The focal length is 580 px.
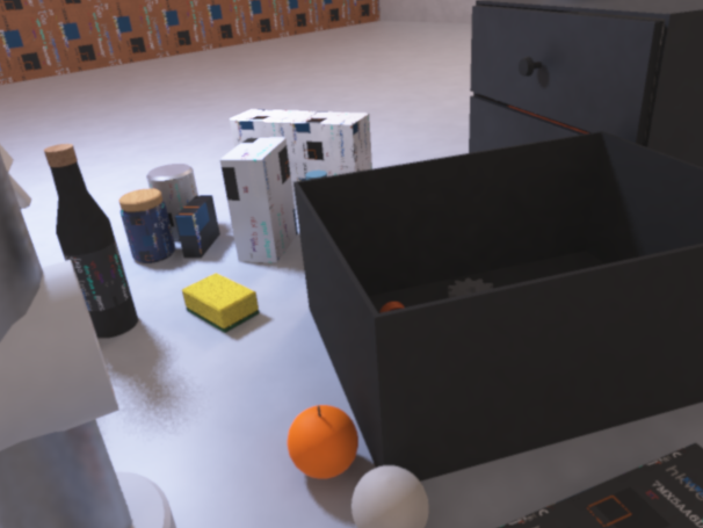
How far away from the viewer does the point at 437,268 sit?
0.757 meters

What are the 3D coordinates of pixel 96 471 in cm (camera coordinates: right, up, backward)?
(-16.5, -13.5, -37.5)

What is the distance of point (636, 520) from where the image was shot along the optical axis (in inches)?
16.58

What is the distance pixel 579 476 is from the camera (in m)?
0.477

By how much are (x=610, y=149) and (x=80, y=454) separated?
2.180ft

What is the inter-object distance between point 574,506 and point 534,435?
7.2 cm

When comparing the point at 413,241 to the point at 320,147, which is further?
the point at 320,147

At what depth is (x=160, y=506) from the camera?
1.428 ft

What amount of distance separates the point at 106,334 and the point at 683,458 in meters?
0.618

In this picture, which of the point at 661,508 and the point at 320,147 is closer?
the point at 661,508

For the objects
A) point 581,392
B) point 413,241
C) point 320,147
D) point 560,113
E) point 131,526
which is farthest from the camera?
point 320,147

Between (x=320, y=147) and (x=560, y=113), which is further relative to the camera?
(x=320, y=147)

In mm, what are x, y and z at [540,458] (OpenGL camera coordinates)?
(161, -166, -495)

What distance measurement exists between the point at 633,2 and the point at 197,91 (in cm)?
166.6

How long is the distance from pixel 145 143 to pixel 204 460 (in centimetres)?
118.3

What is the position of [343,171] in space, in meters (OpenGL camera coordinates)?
(-0.012, 0.146, -0.909)

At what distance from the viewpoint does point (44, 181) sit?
1.287 metres

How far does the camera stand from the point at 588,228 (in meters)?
0.796

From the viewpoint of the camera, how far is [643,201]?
2.253 ft

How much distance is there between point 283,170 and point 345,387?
1.311 ft

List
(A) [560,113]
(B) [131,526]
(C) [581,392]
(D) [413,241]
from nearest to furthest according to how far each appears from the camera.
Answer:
(B) [131,526]
(C) [581,392]
(D) [413,241]
(A) [560,113]

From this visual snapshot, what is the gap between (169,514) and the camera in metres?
0.432

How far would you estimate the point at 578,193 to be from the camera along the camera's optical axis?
0.766 m
